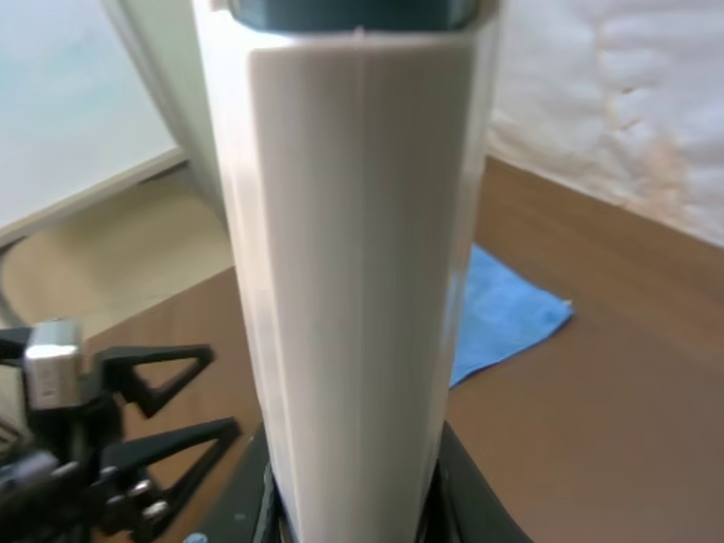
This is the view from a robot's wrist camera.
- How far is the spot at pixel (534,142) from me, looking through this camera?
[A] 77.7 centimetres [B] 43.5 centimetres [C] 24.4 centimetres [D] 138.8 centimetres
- [A] 77.7 centimetres
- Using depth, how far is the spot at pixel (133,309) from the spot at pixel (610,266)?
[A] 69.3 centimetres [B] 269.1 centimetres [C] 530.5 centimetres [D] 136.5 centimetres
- [D] 136.5 centimetres
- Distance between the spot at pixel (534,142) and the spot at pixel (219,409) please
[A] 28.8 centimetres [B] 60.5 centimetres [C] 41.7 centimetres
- [B] 60.5 centimetres
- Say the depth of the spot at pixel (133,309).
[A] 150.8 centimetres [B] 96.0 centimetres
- [A] 150.8 centimetres
